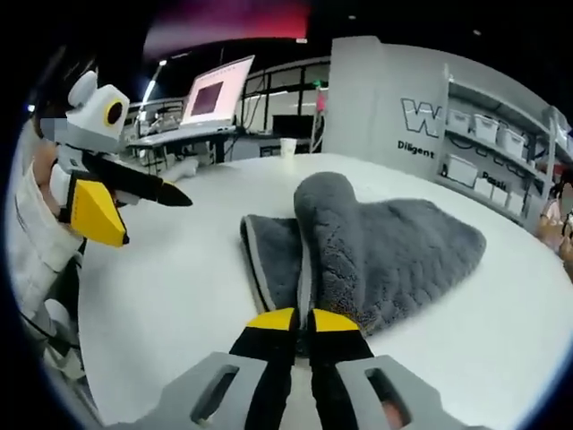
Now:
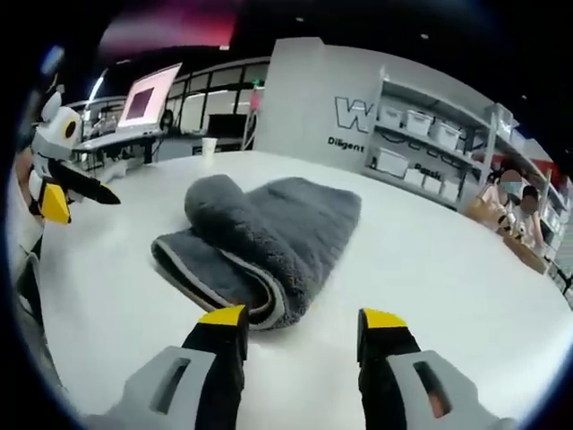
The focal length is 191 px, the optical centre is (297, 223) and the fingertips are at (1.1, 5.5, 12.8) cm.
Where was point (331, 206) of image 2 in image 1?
[448, 240]
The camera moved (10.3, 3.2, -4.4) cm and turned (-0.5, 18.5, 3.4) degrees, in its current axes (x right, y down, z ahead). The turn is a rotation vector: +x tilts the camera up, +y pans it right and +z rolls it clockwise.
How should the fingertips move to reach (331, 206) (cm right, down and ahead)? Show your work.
In image 1: (448, 240)
Lens distortion: too large to triangulate
Estimated depth ~ 33.4 cm
Right of the camera ~ 6.1 cm
Down from the camera ~ -3.0 cm
Offset = (right, down, depth) - fingertips = (6.1, -3.0, 33.4) - (1.1, 5.5, 12.8) = (5.0, -8.5, 20.6) cm
Is that point where the fingertips would close? no
